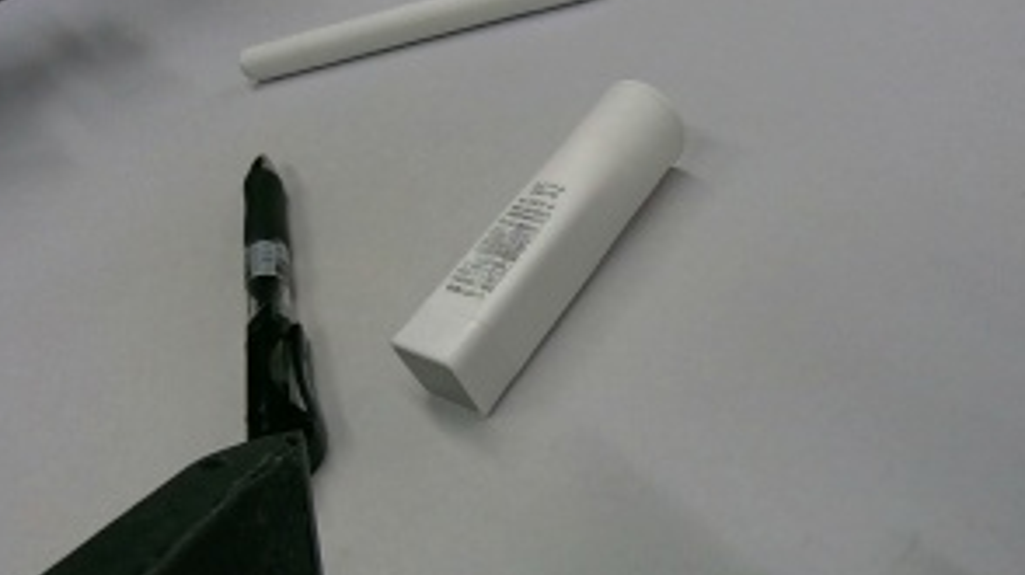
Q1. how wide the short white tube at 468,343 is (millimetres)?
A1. 22 millimeters

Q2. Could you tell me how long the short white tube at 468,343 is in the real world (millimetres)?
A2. 89 millimeters

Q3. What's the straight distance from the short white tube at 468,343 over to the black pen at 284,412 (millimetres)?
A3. 49 millimeters

